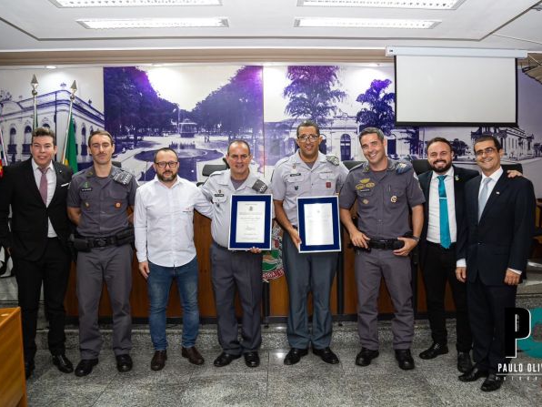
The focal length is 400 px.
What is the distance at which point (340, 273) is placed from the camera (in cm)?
326

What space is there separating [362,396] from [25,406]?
183cm

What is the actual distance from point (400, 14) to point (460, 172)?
2.40 m

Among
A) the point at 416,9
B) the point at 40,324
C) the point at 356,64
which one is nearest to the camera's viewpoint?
the point at 40,324

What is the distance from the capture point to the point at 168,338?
320 centimetres

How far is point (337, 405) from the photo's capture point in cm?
230

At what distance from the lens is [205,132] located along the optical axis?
569 centimetres

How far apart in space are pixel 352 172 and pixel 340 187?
0.48 feet

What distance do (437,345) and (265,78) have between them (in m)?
4.08

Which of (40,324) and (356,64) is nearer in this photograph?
(40,324)

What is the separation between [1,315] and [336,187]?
211cm

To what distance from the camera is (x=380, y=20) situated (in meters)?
4.55

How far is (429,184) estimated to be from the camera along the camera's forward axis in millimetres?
2824

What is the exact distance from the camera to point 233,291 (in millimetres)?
2837

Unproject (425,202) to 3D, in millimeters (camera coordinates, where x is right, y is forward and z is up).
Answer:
(1088, 2815, 7)

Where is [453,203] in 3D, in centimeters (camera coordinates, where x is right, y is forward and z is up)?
(126, 275, 0)

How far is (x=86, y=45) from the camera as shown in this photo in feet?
17.5

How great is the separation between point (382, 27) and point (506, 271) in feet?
11.1

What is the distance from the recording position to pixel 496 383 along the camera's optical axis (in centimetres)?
244

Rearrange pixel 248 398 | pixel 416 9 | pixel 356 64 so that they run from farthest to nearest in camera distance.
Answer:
pixel 356 64 → pixel 416 9 → pixel 248 398

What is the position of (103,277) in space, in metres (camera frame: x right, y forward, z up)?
(-1.17, 2.80, -0.51)

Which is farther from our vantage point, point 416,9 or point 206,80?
point 206,80

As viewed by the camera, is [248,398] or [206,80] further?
[206,80]
